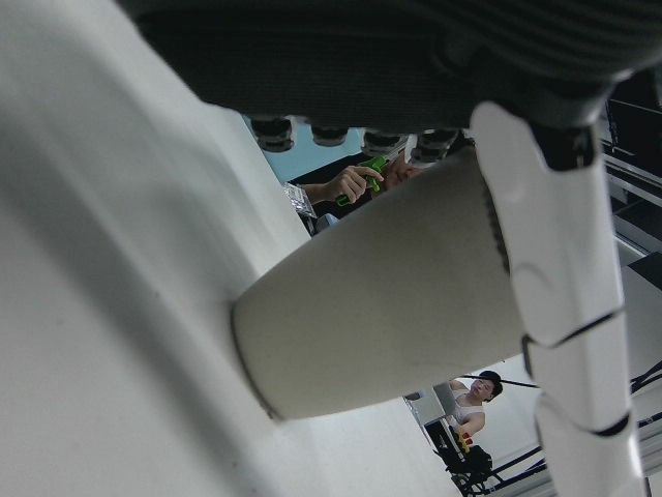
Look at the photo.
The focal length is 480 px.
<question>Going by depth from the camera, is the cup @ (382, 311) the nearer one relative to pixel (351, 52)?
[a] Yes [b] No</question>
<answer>[b]</answer>
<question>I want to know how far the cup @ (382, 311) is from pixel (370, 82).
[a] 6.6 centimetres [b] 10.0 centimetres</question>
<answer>[a]</answer>
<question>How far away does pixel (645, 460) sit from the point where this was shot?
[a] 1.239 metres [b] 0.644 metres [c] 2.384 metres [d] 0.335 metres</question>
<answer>[b]</answer>
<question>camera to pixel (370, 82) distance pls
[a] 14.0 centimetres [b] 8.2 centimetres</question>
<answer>[b]</answer>
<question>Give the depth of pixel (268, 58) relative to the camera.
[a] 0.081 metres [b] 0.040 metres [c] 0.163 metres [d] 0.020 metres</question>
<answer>[a]</answer>
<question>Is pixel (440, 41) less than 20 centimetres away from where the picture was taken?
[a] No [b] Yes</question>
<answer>[b]</answer>
